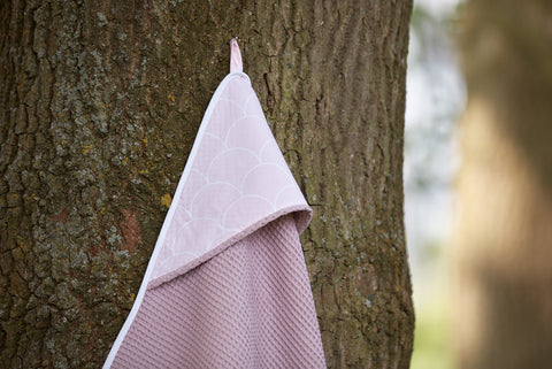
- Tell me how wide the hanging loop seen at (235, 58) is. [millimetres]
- Approximately 13 mm
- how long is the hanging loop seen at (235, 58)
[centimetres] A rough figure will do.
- Approximately 4 cm
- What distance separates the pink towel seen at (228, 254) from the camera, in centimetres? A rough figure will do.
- Approximately 85 cm
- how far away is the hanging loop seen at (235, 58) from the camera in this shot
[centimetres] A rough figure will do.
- Approximately 89 cm
